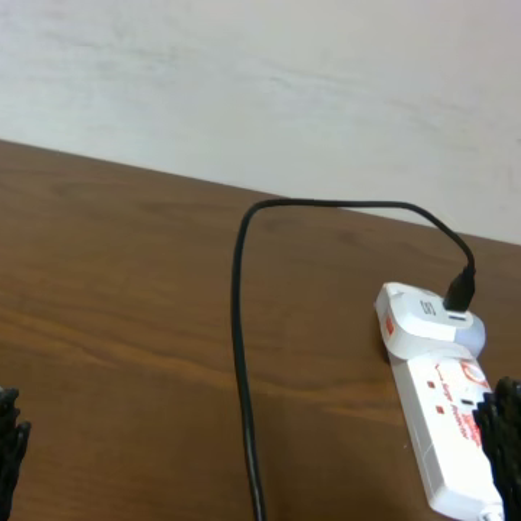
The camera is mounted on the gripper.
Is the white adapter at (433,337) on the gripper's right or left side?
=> right
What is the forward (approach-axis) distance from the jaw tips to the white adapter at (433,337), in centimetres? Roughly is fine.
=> 21
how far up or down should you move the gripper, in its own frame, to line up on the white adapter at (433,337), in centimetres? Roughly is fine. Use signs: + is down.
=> 12
